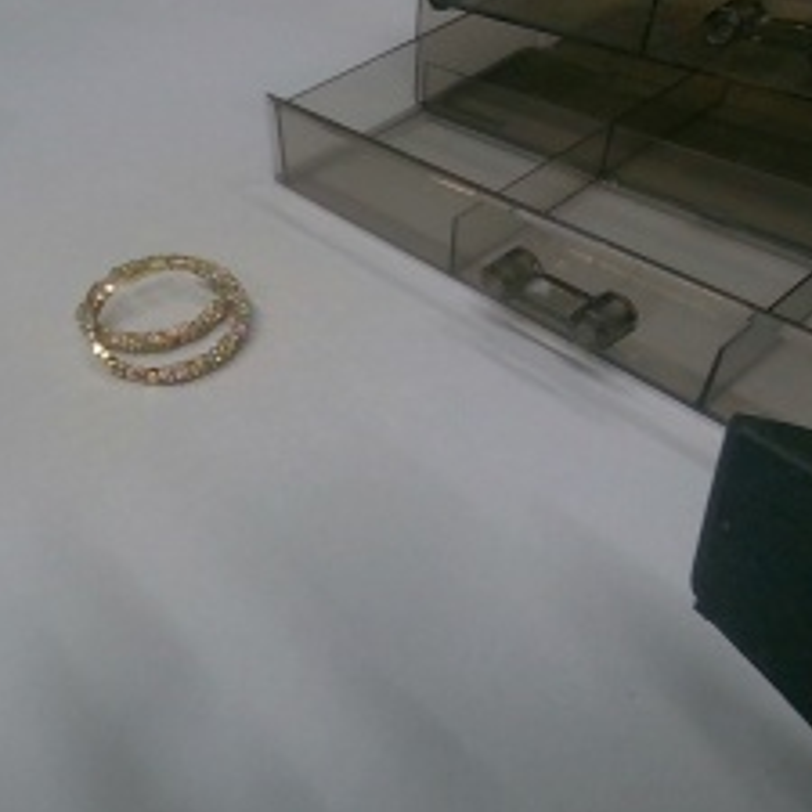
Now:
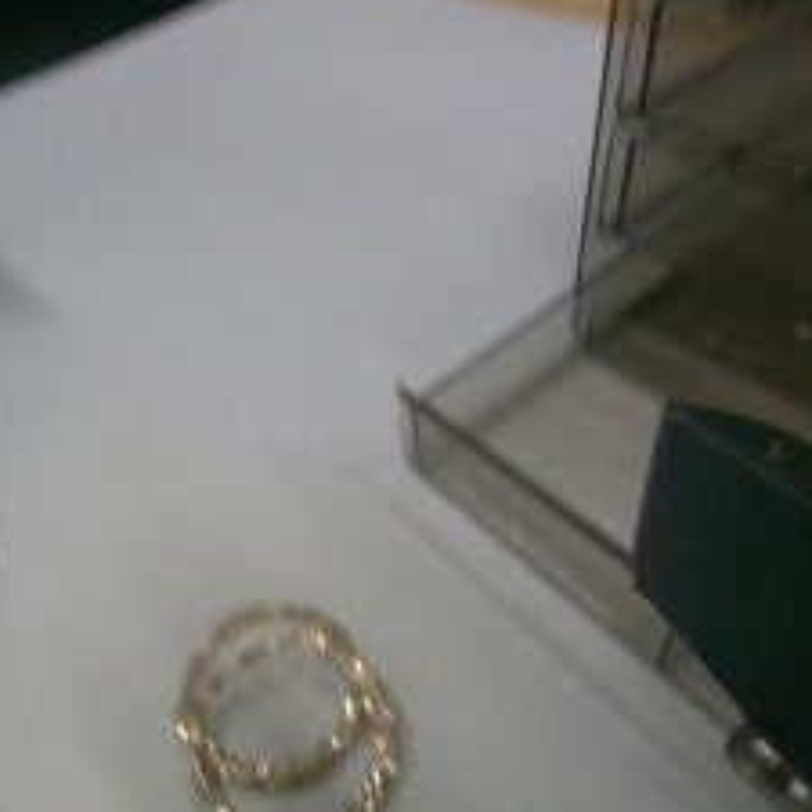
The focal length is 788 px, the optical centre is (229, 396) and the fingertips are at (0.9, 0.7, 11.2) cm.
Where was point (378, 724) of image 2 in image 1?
[236, 313]
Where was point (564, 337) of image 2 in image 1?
[407, 88]
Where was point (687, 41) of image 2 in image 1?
out of view
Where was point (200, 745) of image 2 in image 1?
[95, 328]
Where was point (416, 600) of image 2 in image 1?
[275, 251]
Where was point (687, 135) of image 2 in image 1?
out of view
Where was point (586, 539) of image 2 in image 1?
[410, 164]
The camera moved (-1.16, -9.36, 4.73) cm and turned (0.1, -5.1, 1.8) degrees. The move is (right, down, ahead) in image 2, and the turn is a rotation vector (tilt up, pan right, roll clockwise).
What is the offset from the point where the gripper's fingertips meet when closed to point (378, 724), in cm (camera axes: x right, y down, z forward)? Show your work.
Same point in image 1: (236, 313)
Lens distortion: small
Corrected for the turn = (236, 313) rotated by (-0.1, 5.1, -1.8) degrees = (304, 313)
Shift in y = 313 - 724 = -411 px
Pixels from centre = 313 - 396 = -83 px
Depth = (focal length * move down - pixels from centre * move ahead) / shift = (788 * (-9.36) - (-83) * 4.73) / (-411) = (-7375.68 - (-392.59)) / (-411) = -6983.09 / (-411) = 17.0 cm
Right of the camera = (x - centre x) * depth / focal length = (378 - 229) * 17.0 / 788 = 3.2 cm
Down from the camera = (y - centre y) * depth / focal length = (724 - 396) * 17.0 / 788 = 7.1 cm
Offset = (right, down, depth) - fingertips = (3.2, 7.1, 17.0) - (0.9, 0.7, 11.2) = (2.3, 6.4, 5.8) cm
Between the fingers? no
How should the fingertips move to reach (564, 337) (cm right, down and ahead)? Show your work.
Same point in image 1: (407, 88)
Lens distortion: small
Corrected for the turn = (407, 88) rotated by (-0.1, 5.1, -1.8) degrees = (472, 76)
Shift in y = 76 - 337 = -261 px
Pixels from centre = 76 - 396 = -320 px
Depth = (focal length * move down - pixels from centre * move ahead) / shift = (788 * (-9.36) - (-320) * 4.73) / (-261) = (-7375.68 - (-1513.6)) / (-261) = -5862.08 / (-261) = 22.5 cm
Right of the camera = (x - centre x) * depth / focal length = (564 - 229) * 22.5 / 788 = 9.6 cm
Down from the camera = (y - centre y) * depth / focal length = (337 - 396) * 22.5 / 788 = -1.7 cm
Offset = (right, down, depth) - fingertips = (9.6, -1.7, 22.5) - (0.9, 0.7, 11.2) = (8.7, -2.4, 11.3) cm
Between the fingers? no
